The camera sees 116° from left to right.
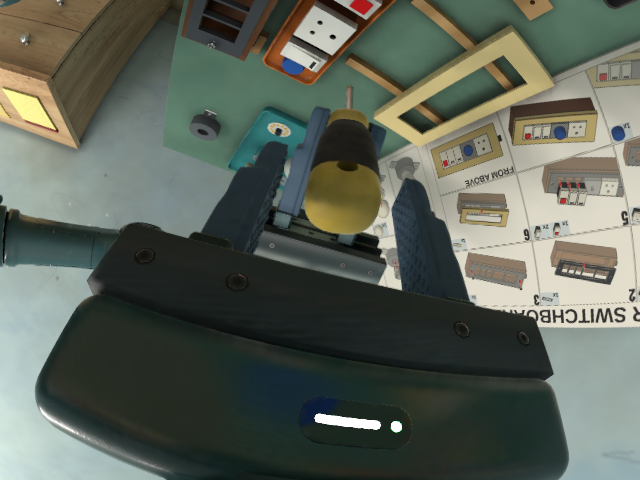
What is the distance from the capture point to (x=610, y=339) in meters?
0.275

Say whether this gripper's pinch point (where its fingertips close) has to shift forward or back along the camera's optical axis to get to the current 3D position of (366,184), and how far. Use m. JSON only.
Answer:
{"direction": "back", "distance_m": 0.030}

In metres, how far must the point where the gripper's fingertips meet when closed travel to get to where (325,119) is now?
0.058

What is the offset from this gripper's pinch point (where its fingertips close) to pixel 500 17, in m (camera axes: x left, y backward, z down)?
(-0.170, -0.075, -0.193)

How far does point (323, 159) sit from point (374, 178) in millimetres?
23

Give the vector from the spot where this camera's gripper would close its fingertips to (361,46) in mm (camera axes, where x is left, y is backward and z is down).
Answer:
(-38, -172, -197)

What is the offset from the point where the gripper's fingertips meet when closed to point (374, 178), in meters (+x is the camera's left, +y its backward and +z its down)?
(-0.011, 0.025, 0.005)

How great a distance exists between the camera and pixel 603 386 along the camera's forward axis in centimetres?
26.0

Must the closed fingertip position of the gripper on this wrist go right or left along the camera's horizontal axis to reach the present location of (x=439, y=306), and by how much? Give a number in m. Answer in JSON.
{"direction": "right", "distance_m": 0.017}

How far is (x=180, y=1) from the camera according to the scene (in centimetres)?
100.8

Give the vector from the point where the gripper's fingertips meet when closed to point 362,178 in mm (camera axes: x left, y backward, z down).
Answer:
(-6, 29, 6)

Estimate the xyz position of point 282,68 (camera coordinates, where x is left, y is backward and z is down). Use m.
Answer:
(0.050, -0.375, -0.227)

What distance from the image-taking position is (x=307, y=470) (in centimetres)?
3.7

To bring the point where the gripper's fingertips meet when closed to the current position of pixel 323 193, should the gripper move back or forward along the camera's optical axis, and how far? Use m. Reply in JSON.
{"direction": "back", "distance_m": 0.028}

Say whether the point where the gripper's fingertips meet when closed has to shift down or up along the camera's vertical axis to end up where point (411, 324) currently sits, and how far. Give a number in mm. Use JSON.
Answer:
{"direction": "down", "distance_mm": 48}

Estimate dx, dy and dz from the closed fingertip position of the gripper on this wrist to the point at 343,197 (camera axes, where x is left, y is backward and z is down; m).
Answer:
(0.002, 0.030, 0.014)

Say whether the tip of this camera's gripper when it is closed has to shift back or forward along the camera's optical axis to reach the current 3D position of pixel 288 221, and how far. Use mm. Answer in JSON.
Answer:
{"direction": "forward", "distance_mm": 64}

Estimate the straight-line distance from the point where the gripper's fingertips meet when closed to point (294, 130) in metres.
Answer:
0.410

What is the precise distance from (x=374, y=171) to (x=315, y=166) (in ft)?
0.081

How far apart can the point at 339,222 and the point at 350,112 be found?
0.091 metres
